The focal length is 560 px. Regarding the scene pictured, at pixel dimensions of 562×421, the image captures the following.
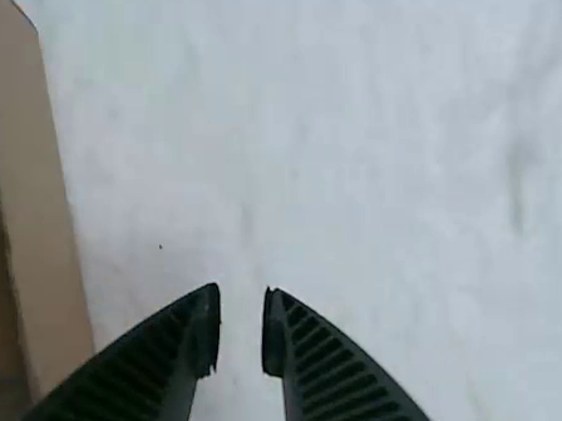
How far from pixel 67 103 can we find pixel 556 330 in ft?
0.537

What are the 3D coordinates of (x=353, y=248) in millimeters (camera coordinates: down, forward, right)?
(12, 172, 22)

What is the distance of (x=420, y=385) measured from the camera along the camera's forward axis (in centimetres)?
16.5

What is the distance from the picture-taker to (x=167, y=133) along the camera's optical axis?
0.176 metres

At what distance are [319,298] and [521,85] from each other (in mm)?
90

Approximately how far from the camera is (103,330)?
0.165 meters

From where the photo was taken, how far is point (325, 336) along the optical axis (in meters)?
0.115

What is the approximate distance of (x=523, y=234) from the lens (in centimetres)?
17.3

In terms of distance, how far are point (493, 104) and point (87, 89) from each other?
0.413 feet

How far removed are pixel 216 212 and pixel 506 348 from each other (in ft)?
0.312

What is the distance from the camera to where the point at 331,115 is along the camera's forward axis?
0.585 feet

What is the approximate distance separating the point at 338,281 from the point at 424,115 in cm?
5.8

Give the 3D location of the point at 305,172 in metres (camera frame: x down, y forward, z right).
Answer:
(-0.012, 0.175, 0.007)

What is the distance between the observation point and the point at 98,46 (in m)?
0.181

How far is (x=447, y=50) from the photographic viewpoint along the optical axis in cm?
18.2

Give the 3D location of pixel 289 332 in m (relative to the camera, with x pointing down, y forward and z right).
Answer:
(0.025, 0.115, 0.002)

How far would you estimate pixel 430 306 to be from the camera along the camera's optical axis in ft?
0.556

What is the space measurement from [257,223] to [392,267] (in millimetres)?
43
